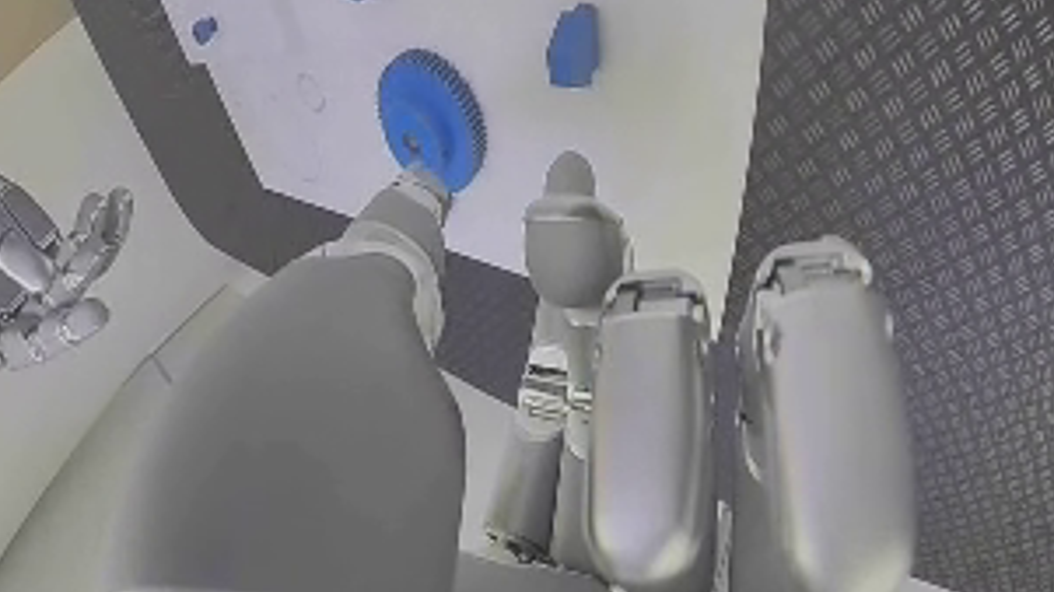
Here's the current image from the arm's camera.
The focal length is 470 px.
The real-world width of the blue gear is close to 5.8 centimeters.
The camera sees the blue gear at a depth of 20.8 centimeters.
